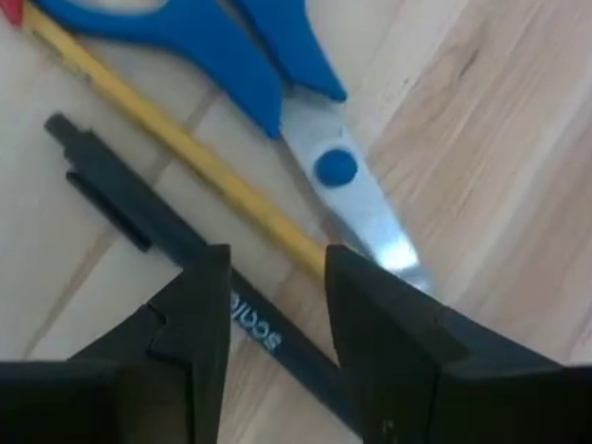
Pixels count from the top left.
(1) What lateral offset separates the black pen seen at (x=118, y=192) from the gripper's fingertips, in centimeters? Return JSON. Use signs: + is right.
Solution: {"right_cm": -4.0}
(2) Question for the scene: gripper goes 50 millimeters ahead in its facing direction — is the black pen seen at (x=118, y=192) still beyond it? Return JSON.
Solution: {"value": false}
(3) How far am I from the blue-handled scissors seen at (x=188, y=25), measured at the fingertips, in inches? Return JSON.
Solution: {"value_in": 2.6}
